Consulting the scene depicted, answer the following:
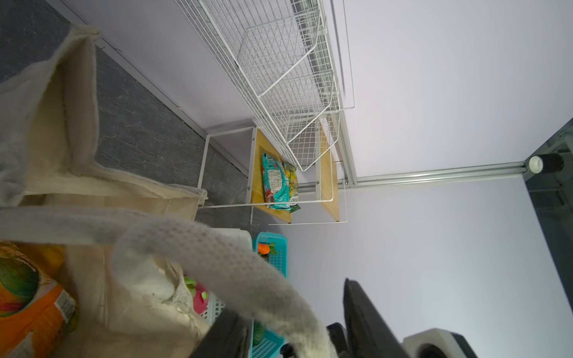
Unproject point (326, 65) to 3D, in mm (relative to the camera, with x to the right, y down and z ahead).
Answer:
(76, -200, 390)

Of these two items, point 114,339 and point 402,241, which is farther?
point 402,241

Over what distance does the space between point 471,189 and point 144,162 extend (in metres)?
0.999

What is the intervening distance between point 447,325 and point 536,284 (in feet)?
0.917

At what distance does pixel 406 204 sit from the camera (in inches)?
31.19

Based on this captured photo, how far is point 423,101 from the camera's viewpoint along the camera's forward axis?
0.489 m

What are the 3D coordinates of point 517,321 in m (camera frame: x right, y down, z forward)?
(0.674, 0.387, 0.593)

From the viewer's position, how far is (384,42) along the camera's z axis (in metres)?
0.378

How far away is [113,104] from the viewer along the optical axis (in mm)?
402

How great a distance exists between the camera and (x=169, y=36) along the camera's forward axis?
0.402m

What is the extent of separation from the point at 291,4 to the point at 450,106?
0.436 m

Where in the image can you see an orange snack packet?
[26,309]

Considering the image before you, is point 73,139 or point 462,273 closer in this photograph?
point 73,139

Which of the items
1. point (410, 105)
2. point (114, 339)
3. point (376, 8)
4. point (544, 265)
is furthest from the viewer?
point (544, 265)

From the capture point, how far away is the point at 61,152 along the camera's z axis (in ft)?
0.432

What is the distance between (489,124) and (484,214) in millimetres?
326

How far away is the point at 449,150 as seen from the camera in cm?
65.6

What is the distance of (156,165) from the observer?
0.472m
